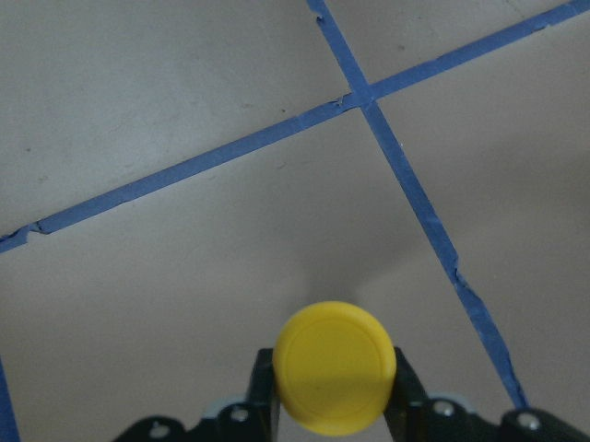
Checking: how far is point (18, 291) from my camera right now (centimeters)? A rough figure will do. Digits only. 23
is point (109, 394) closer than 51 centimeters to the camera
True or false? true
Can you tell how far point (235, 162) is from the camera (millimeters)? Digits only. 242
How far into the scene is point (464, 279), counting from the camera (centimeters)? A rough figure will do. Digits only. 22
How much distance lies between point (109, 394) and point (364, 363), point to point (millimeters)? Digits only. 147
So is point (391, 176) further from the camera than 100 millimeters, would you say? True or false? true
